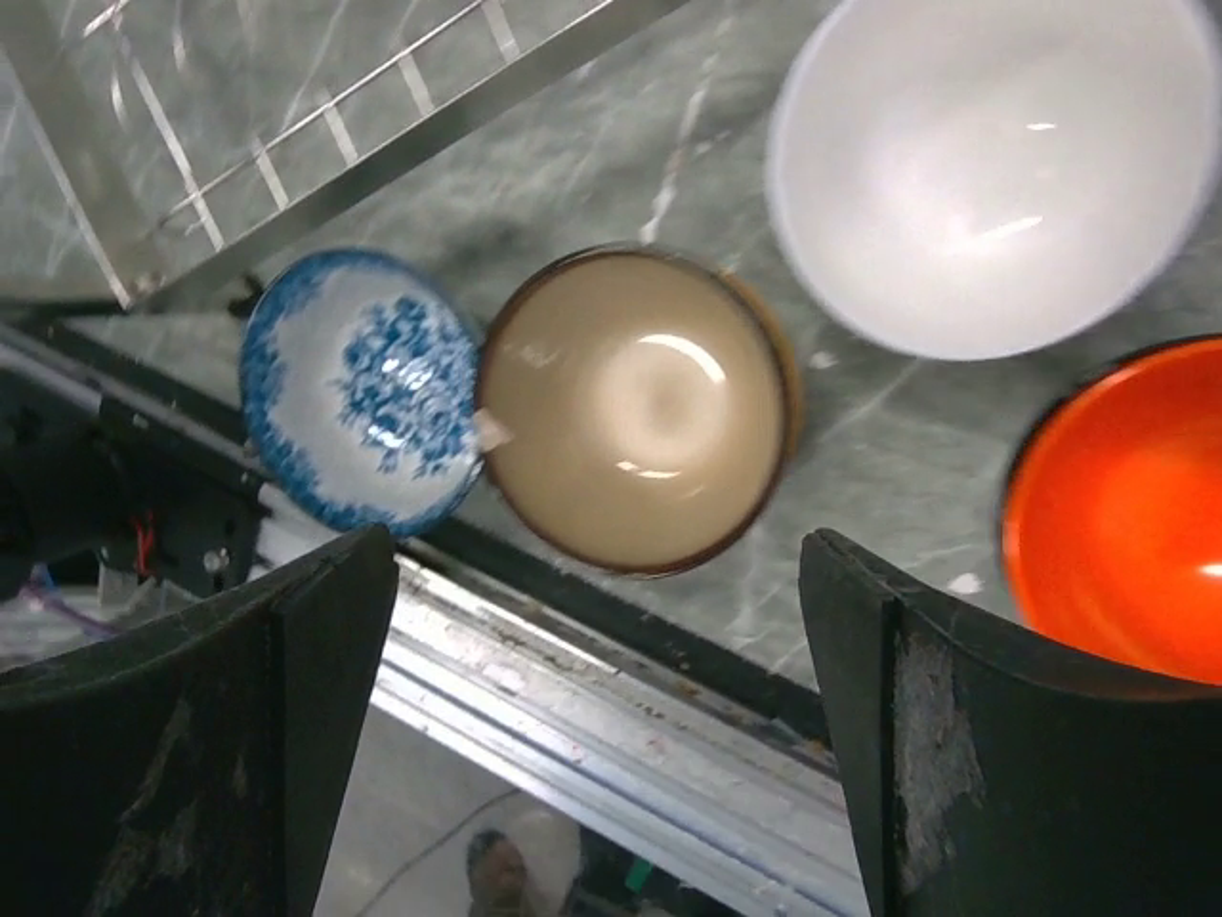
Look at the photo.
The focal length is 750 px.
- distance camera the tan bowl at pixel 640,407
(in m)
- approximately 0.300 metres
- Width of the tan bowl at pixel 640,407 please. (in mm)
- approximately 110 millimetres
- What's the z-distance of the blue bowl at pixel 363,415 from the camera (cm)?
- approximately 35.1 centimetres
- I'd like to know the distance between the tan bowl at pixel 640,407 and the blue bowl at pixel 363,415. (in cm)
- approximately 13.9 centimetres
